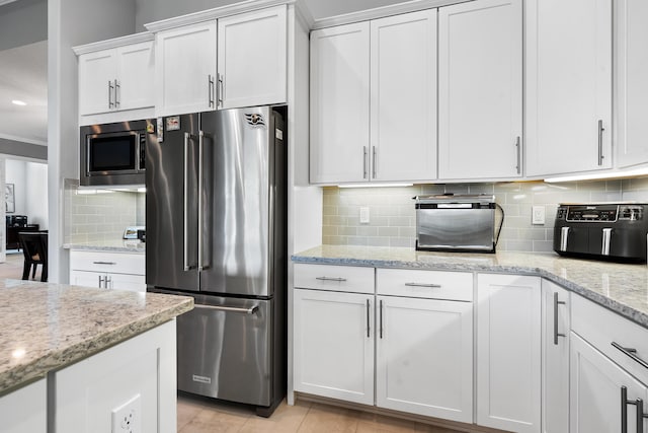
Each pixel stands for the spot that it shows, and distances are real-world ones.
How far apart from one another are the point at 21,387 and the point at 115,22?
360 cm

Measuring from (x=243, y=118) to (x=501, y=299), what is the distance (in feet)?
5.45

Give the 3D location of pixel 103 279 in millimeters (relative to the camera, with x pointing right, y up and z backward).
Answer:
(-1615, -460, -2561)

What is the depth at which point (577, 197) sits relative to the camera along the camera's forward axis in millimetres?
2125

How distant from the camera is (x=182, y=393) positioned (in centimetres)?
219

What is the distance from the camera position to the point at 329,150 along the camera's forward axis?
7.54 feet

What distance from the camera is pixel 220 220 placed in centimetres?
203

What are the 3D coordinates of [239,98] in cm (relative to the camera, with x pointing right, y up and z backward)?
(-53, 74, -219)

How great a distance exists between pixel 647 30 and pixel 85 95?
349 centimetres

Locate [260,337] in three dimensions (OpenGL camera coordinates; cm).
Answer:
(-36, -68, -196)

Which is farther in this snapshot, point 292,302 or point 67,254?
point 67,254

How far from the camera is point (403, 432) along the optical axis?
1.87 meters

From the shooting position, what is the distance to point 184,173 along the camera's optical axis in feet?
6.79

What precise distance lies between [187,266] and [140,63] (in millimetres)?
1708

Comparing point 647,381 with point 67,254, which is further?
point 67,254

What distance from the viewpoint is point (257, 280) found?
1.97m

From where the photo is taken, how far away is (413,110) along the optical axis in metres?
2.15

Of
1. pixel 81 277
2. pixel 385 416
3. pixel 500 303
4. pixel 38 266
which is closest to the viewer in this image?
pixel 500 303

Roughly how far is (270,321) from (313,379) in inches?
17.0

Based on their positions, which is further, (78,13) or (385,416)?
(78,13)

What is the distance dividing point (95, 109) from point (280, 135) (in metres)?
1.78

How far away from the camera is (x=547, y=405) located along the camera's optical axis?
1612 millimetres

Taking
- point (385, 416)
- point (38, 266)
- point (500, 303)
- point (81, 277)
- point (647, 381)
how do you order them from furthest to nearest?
point (38, 266) > point (81, 277) > point (385, 416) > point (500, 303) > point (647, 381)
